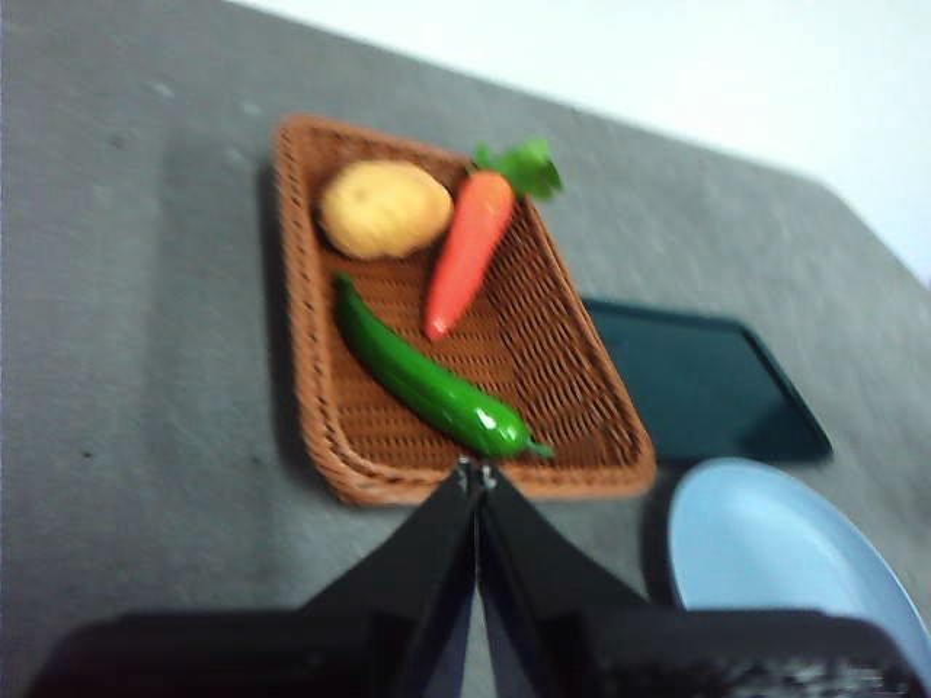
How far should the end effector advance along its axis to be level with the orange carrot at (466, 252)?
a: 0.583 m
b: 0.322 m
b
How far should the end effector advance along its axis to be level with the yellow potato at (386, 208)?
a: 0.033 m
b: 0.070 m
c: 0.310 m
d: 0.147 m
c
How far should the end effector advance along its axis to be level with the plate at (771, 559)?
a: 0.516 m
b: 0.255 m
b
How far should the end effector advance along its axis to be level with the brown wicker basket at (317, 394)?
a: 0.222 m
b: 0.110 m
c: 0.156 m
c
How far should the end effector advance along its axis to be level with the glossy dark green pepper at (425, 381)?
a: 0.115 m
b: 0.220 m
b
Gripper needs to face the yellow potato at (386, 208). What's the shift across and up/down?
a: right by 0.057 m / up by 0.009 m
b: left by 0.057 m / up by 0.009 m
b
